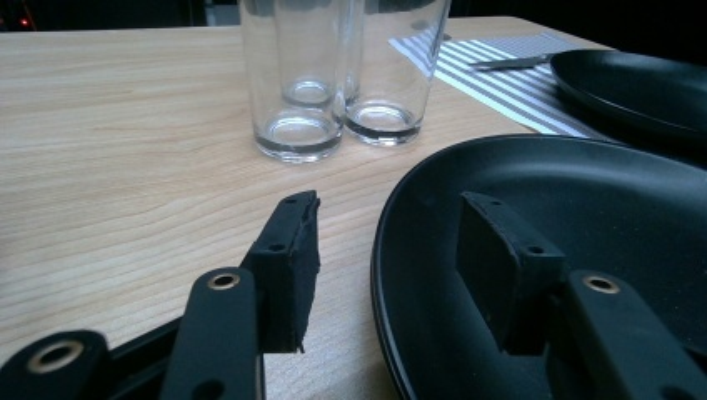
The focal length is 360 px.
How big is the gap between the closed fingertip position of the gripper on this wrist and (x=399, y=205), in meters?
0.03

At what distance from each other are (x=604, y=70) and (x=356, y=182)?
337 millimetres

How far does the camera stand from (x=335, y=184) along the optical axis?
0.690 ft

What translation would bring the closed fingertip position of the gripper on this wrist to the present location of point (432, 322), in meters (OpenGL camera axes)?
(0.018, -0.035, -0.012)

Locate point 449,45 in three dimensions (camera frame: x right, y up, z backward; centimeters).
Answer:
(12.1, 19.9, -46.1)

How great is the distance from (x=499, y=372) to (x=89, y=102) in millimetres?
307

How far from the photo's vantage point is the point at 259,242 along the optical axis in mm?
75

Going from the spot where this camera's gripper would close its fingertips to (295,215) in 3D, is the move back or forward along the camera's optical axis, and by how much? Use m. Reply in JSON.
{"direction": "back", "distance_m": 0.027}

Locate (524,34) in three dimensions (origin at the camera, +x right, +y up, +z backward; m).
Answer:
(0.262, 0.259, -0.556)

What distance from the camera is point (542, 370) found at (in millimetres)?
116

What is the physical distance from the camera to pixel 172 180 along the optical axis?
0.655ft

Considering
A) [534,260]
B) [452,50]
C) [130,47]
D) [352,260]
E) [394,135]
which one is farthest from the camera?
[452,50]

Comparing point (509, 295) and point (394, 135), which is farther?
point (394, 135)

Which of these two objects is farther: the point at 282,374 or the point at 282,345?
the point at 282,374

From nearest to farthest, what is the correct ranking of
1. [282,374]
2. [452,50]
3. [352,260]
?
[282,374]
[352,260]
[452,50]

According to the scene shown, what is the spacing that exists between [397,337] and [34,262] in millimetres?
154

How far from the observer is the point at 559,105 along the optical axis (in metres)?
0.34

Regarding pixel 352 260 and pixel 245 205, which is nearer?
pixel 352 260

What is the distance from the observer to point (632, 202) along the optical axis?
189 millimetres

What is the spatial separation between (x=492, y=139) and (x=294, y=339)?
0.508 ft

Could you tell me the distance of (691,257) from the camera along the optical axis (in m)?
0.17

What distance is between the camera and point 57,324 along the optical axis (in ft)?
0.43

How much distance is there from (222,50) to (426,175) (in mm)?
304

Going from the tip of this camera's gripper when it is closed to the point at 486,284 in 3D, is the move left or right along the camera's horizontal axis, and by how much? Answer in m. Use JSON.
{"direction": "right", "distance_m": 0.021}

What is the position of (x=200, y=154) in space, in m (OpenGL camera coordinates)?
(-0.095, 0.029, -0.222)

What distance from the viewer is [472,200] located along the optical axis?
0.309 ft

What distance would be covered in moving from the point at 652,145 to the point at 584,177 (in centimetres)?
13.2
